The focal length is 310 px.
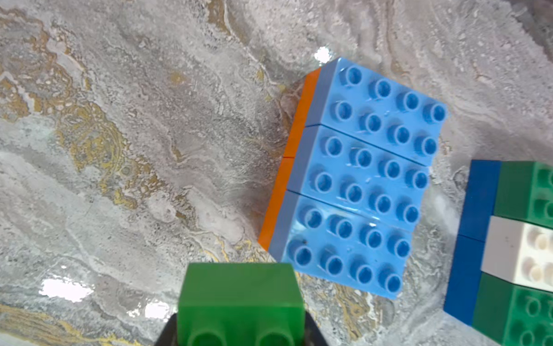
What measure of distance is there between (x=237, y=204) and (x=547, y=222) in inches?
6.75

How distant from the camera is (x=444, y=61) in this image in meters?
0.213

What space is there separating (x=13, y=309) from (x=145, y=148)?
0.315ft

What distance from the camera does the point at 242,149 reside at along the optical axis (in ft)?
0.569

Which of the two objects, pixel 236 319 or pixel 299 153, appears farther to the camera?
pixel 299 153

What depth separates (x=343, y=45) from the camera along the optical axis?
0.190m

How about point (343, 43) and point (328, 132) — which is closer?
point (328, 132)

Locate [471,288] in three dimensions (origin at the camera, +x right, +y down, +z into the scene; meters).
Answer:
(0.117, 0.065, 0.209)

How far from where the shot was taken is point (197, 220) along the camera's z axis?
168mm

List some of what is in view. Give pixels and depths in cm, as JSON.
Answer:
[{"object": "blue slab", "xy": [361, 175], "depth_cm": 15.4}]

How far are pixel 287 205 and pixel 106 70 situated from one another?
0.113 metres

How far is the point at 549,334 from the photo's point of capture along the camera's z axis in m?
0.191

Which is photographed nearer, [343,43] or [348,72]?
[348,72]

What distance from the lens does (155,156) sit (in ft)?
0.519

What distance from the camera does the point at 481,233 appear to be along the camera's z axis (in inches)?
8.26

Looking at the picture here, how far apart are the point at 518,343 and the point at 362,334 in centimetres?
7.8

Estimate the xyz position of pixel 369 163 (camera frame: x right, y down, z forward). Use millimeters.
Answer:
(42, -5, 150)

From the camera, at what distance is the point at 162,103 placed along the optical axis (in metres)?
0.158
